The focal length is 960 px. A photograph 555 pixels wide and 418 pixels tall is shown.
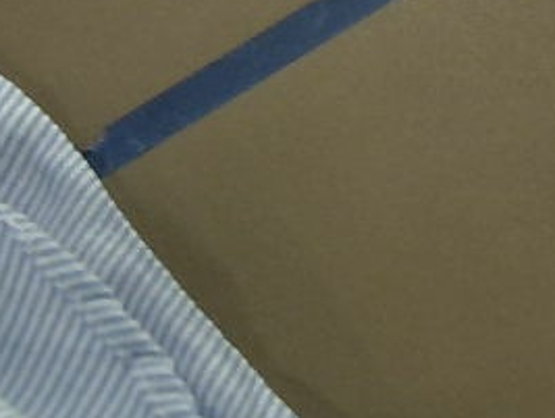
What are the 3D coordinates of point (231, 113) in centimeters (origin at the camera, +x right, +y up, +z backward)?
(-0.9, 2.0, -20.1)

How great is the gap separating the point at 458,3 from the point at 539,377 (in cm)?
7.8

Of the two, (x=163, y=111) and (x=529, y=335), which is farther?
(x=163, y=111)

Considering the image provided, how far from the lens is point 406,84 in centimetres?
19.3

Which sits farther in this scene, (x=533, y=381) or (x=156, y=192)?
(x=156, y=192)

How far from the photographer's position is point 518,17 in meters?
0.191

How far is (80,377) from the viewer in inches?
7.29

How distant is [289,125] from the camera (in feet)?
0.646

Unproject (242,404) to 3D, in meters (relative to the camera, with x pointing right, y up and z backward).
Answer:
(-0.006, -0.035, -0.178)

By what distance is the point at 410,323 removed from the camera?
180 millimetres

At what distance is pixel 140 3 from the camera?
0.704 ft

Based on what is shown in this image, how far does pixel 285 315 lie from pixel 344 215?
22 millimetres

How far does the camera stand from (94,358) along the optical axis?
185mm

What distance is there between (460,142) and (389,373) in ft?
0.154

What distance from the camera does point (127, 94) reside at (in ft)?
0.685

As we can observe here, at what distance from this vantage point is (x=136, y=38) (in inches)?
8.35

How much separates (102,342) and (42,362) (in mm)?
12

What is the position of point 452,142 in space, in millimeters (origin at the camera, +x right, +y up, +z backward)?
(34, 13, -187)

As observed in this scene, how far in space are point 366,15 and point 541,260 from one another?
0.207 feet

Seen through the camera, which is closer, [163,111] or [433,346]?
[433,346]

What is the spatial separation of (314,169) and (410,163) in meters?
0.019
